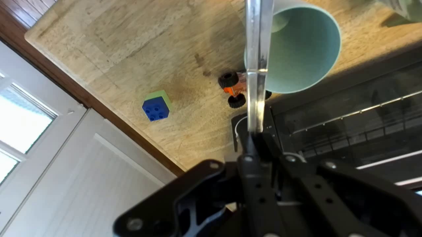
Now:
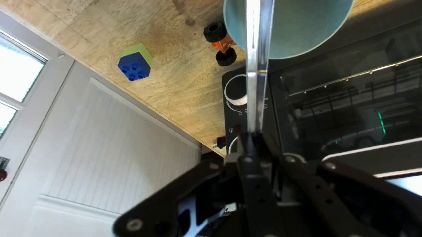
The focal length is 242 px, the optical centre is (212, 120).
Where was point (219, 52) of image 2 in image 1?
[231, 96]
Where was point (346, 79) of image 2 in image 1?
[341, 118]
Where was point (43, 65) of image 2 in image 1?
[51, 120]
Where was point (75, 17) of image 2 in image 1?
[111, 67]
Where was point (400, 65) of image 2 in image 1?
[384, 107]
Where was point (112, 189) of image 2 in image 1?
out of view
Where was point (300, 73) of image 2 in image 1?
[301, 115]
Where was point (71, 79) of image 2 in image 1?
[76, 134]
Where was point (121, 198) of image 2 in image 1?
out of view
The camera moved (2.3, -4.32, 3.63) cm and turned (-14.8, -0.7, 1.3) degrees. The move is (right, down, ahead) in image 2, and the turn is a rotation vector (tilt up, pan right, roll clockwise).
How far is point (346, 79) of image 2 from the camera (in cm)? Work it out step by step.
Match in image 1: (341, 118)
Lens distortion: small
Corrected for the turn = (341, 118) rotated by (14.8, 0.7, -1.3) degrees = (349, 51)
Parallax in y = 51 - 79 = -28 px
Pixels from centre = 51 - 120 = -69 px
Depth = (focal length * move down - pixels from centre * move ahead) / parallax = (242 * (-4.32) - (-69) * 3.63) / (-28) = (-1045.44 - (-250.47)) / (-28) = -794.97 / (-28) = 28.4 cm
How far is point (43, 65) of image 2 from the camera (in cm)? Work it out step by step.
Match in image 1: (51, 120)
Lens distortion: small
Corrected for the turn = (51, 120) rotated by (14.8, 0.7, -1.3) degrees = (49, 60)
Parallax in x = 49 - 43 = 6 px, too small to triangulate
Estimated depth: about 148.9 cm
